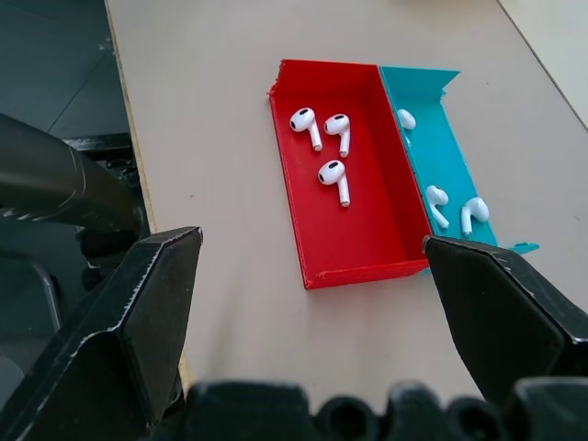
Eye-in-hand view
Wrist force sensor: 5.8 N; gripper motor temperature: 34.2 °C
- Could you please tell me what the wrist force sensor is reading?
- It reads 5.8 N.
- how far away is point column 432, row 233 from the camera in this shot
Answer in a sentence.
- Point column 432, row 233 sits about 22.0 centimetres away.
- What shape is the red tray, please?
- Rectangular, with raised sides.
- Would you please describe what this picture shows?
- A robot's gripper is positioned over a pale tabletop holding a red tray and a teal tray, each with white earbuds in it.
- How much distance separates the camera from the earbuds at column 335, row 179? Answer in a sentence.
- It's about 24.1 centimetres away.
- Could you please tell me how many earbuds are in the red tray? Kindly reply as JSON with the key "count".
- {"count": 3}
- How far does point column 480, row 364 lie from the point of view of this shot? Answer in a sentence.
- Its depth is about 7.9 centimetres.
